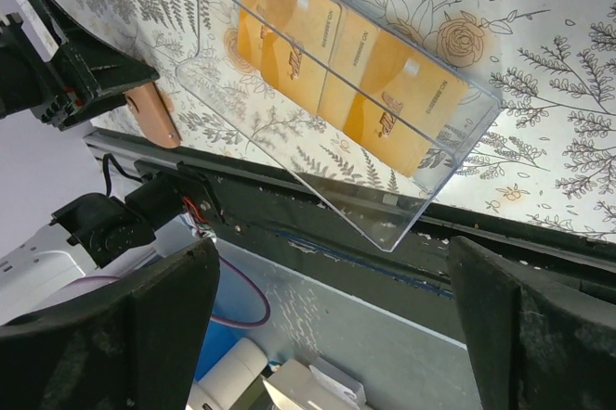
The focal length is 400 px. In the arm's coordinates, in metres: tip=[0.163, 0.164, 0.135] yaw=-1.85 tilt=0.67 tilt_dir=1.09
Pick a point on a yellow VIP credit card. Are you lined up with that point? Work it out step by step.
Yellow VIP credit card: pixel (412, 85)
Where the gripper would land if lowered vertically: (477, 97)
Offset right in the image ≈ -0.037 m
Offset up in the image ≈ 0.000 m
Image right, in the arm's axes = (cos(yaw), sin(yaw)) = (cos(-1.85), sin(-1.85)) = (-0.276, -0.961)
Image up, in the arm's axes = (-sin(yaw), cos(yaw)) = (0.961, -0.276)
Move = offset right × image right + offset up × image up = -0.037 × (-0.276, -0.961) + 0.000 × (0.961, -0.276) = (0.010, 0.036) m
Goal = tip + move = (0.163, 0.164) + (0.010, 0.036) = (0.173, 0.200) m
Length of the move = √(0.010² + 0.036²) = 0.037 m
Lined up (within 0.02 m)? 0.037 ≥ 0.02, so no
